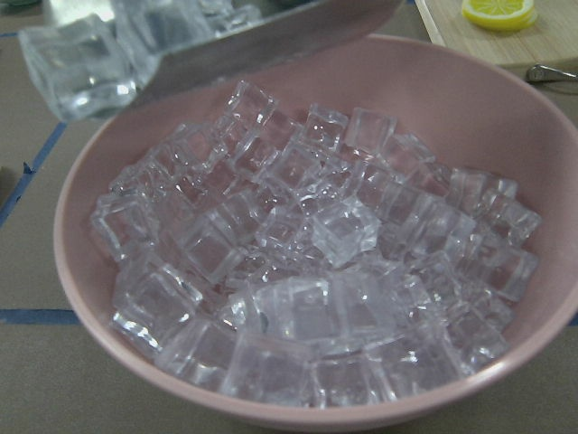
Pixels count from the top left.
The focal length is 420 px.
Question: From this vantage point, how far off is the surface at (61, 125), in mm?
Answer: 382 millimetres

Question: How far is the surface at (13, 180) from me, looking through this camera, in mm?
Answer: 335 millimetres

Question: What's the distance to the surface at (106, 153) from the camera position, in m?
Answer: 0.195 metres

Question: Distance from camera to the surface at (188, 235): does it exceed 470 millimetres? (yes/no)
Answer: no

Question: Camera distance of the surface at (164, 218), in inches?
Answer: 7.9 inches

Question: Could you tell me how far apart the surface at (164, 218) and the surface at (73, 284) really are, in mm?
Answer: 70 millimetres

